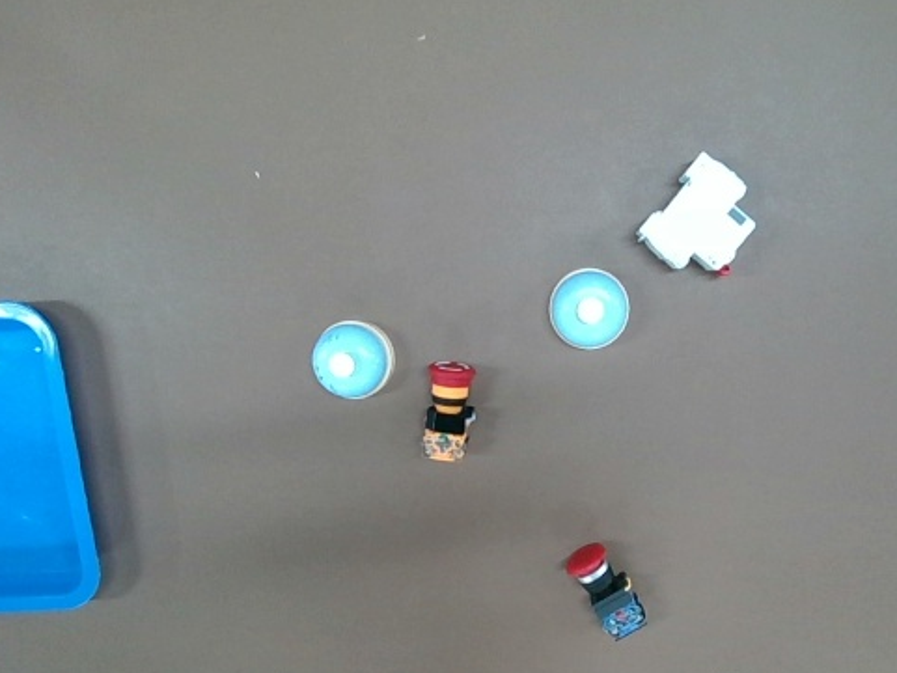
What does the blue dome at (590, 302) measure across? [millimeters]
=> 59
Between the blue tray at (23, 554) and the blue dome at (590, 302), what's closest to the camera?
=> blue dome
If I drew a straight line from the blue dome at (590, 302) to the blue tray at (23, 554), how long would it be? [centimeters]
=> 55.2
